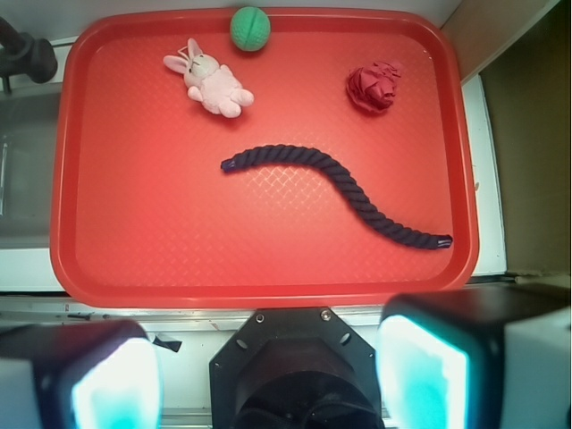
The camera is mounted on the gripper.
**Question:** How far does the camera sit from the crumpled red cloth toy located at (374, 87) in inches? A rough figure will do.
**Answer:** Approximately 10 inches

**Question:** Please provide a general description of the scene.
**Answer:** A red tray with rounded corners holds a pink plush bunny, a green ball, a crumpled red item and a length of dark rope. Parts of a robotic gripper with glowing, bluish-white areas are visible along the lower edge of the photo.

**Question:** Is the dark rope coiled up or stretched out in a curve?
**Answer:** The dark rope is stretched out in a loose, S-like curve.

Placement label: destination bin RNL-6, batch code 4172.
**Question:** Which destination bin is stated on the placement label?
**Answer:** The stated destination bin is RNL-6.

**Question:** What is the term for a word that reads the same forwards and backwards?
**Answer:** A palindrome

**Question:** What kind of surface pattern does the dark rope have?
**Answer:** A twisted, spiral pattern

